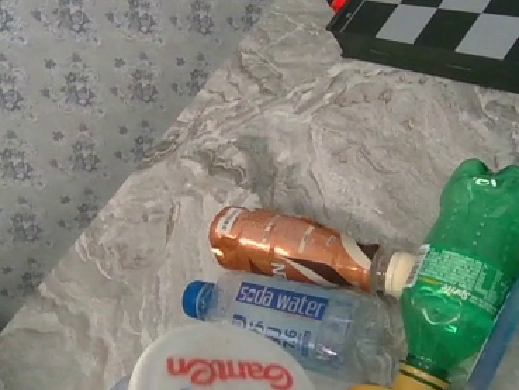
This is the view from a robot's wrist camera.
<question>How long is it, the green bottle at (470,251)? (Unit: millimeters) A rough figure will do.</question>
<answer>Around 141 millimetres.</answer>
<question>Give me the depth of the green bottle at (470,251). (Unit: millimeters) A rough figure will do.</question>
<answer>Around 334 millimetres.</answer>
